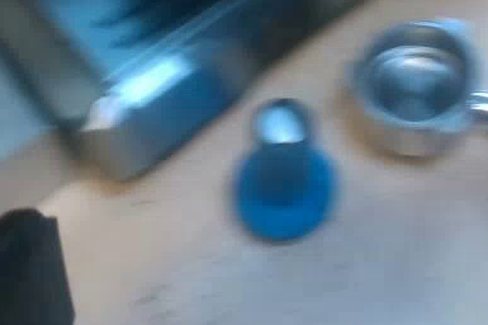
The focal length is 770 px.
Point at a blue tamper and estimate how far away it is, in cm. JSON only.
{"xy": [283, 175], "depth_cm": 31.5}
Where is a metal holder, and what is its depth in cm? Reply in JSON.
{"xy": [420, 86], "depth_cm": 38.1}
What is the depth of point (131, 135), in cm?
33.4
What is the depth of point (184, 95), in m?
0.346
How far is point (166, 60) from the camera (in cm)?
34.0
